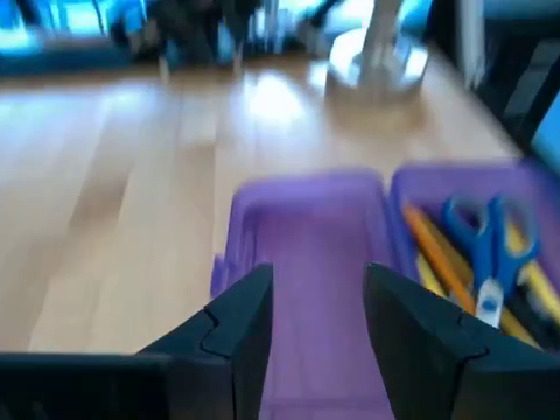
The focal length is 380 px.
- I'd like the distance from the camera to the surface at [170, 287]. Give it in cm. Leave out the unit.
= 31.0
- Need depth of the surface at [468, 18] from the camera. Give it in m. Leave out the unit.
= 0.508
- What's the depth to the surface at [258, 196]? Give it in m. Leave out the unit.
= 0.366
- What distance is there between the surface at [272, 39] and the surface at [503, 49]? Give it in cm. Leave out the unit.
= 35.2
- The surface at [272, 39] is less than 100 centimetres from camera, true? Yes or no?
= Yes
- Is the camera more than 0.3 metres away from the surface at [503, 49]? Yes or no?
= Yes
